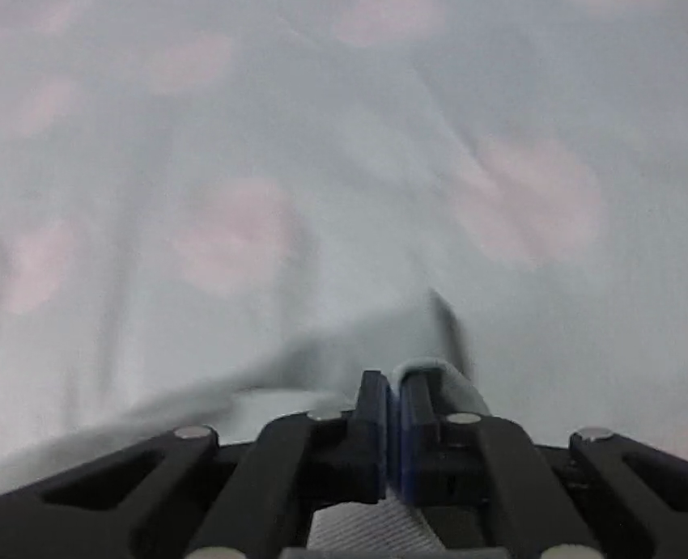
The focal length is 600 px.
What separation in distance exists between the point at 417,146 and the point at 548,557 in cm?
26.7

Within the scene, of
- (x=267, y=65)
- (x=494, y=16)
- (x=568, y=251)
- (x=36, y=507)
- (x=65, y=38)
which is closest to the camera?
(x=36, y=507)

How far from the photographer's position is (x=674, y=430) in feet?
0.649

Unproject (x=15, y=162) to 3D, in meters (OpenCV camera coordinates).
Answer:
(-0.268, -0.090, 0.436)

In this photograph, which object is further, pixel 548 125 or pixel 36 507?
pixel 548 125

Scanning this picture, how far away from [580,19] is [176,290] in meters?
0.278

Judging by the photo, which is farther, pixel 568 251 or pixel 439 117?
pixel 439 117

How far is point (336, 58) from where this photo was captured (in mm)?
365

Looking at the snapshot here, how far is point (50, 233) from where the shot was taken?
37.1 cm

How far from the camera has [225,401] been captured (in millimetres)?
265

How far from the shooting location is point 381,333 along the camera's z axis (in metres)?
0.260

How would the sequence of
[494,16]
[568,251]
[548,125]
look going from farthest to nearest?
[494,16]
[548,125]
[568,251]

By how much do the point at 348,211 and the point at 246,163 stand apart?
7.8 centimetres

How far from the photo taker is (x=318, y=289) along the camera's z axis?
282 millimetres

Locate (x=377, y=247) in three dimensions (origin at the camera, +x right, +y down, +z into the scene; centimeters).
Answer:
(1.5, -1.5, 28.2)

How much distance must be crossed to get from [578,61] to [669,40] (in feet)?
0.193

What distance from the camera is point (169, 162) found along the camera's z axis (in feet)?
1.198

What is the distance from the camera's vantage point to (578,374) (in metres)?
0.222

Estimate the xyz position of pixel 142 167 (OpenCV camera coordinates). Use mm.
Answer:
(-130, -70, 371)

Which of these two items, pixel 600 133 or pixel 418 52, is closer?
pixel 600 133

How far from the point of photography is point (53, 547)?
0.058 m

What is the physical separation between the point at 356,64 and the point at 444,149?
0.317 feet

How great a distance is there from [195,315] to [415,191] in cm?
12.5
